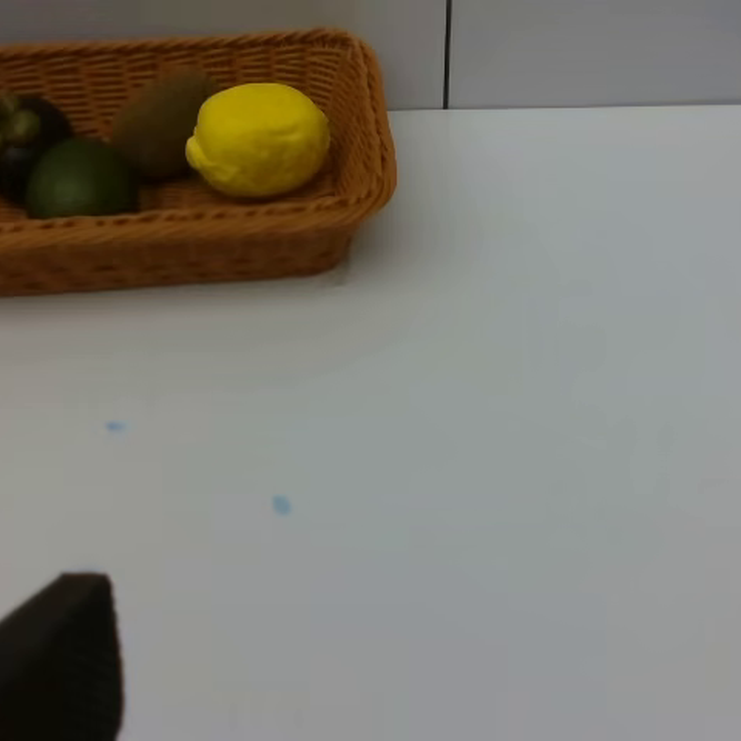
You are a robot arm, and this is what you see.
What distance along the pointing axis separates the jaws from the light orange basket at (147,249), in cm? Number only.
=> 39.3
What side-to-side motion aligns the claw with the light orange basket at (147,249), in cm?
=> left by 14.3
